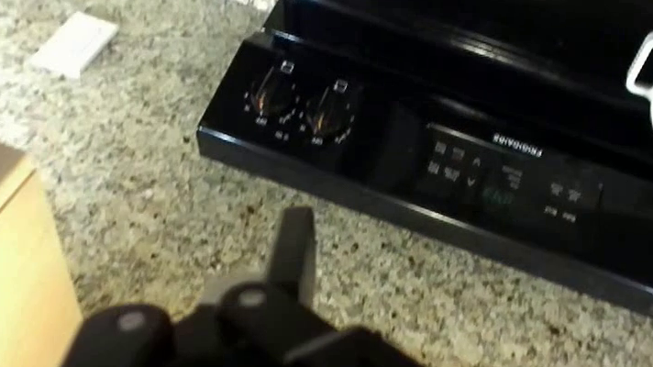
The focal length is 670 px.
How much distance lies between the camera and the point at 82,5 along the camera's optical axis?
1034 mm

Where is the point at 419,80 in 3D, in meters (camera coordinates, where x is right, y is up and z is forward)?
(0.126, 0.140, 0.901)

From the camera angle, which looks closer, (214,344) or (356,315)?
(214,344)

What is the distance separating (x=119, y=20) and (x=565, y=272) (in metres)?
0.733

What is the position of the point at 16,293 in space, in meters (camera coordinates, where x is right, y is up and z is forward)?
(-0.246, -0.087, 0.556)

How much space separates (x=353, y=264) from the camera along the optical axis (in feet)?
2.739

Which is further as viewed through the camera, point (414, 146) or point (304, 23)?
point (304, 23)

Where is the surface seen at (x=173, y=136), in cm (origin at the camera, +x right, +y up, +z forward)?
(-20.2, 6.3, 91.2)

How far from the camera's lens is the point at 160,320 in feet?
0.362

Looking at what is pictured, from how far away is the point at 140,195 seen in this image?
33.39 inches

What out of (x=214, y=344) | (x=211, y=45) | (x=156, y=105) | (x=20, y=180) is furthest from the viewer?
(x=211, y=45)

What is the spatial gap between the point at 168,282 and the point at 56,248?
0.674ft

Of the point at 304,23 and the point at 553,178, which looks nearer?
the point at 553,178

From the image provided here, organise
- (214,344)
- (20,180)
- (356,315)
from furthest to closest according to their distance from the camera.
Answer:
(356,315) → (20,180) → (214,344)

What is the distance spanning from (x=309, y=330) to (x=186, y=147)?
822mm

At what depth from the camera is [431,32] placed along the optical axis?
942mm

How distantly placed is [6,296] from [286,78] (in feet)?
1.391

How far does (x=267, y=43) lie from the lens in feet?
2.894

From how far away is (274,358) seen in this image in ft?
0.330

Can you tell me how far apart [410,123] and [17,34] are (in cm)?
57.2

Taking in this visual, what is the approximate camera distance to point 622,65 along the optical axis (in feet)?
2.930

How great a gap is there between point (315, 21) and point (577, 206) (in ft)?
1.438

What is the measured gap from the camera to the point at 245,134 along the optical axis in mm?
818
